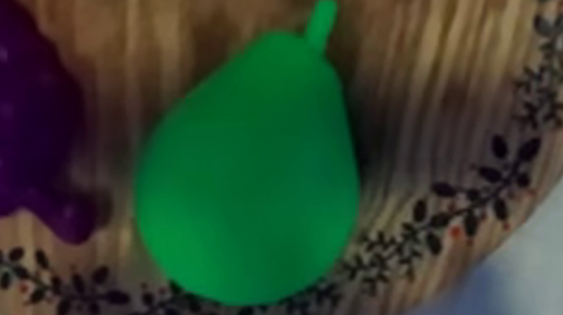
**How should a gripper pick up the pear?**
gently, around its body

**Determine whether the surface at x=284, y=123 is located at a distance greater than 40 centimeters from the camera. Write 1 for yes and 0 for no.**
0

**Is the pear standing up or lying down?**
lying down

**Judging from the image, how far is the pear seen at x=247, y=186 from the wooden board seen at x=452, y=26, in cm?**
Somewhere around 9.6 centimeters.

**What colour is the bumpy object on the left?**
purple

**Which sits closer to the camera, the surface at x=397, y=178 or the surface at x=313, y=84, in this frame?**
the surface at x=313, y=84

**Does the pear seen at x=247, y=186 appear closer to the camera than the surface at x=421, y=112 in this picture? Write 1 for yes and 0 for no.**
1

